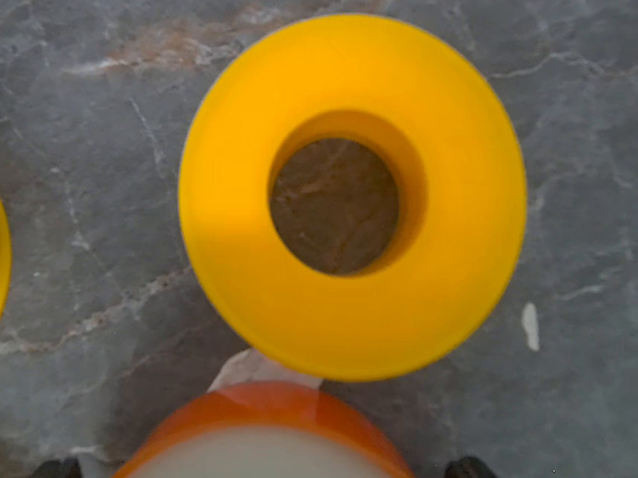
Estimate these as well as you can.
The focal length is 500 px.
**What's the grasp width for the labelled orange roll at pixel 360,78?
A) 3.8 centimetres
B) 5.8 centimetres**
B) 5.8 centimetres

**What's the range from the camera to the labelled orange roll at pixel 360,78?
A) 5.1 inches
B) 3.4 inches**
B) 3.4 inches

